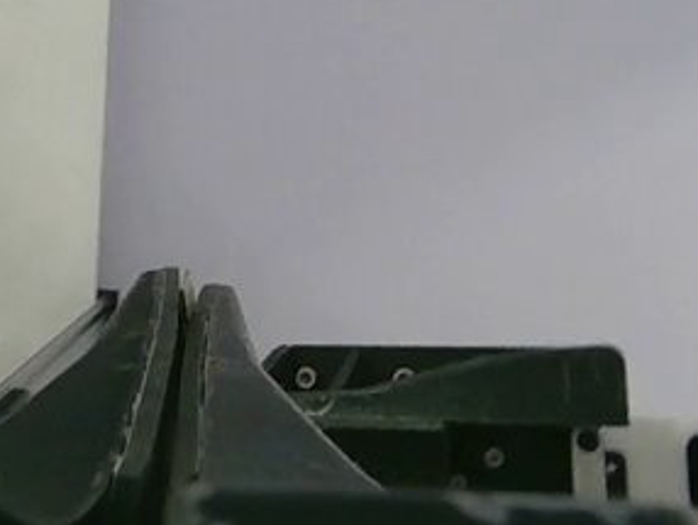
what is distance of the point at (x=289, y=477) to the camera 3.1in.
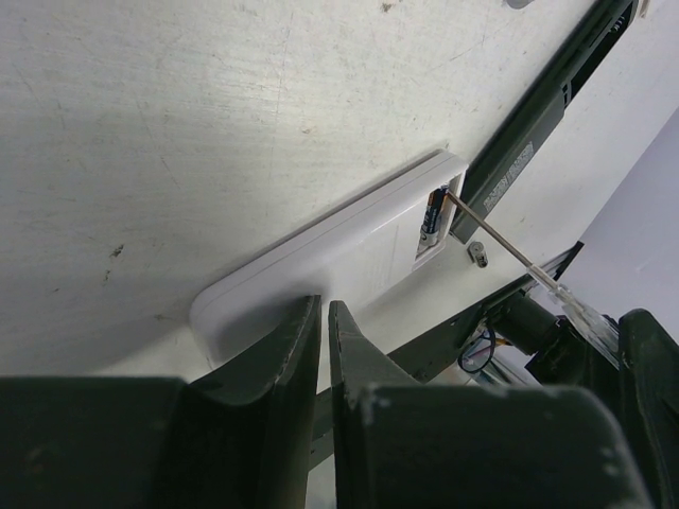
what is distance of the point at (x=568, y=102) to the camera 8.9in.
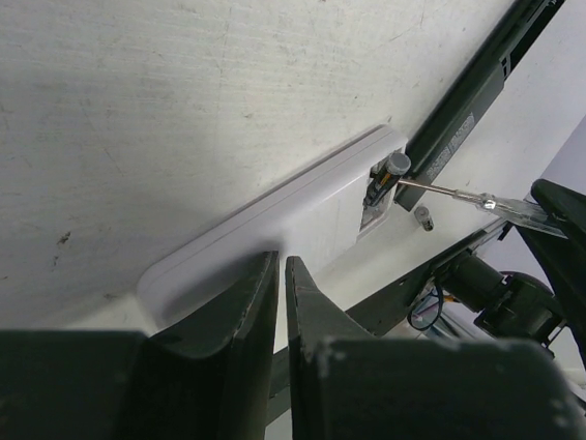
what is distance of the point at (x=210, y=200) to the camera 5.3in.
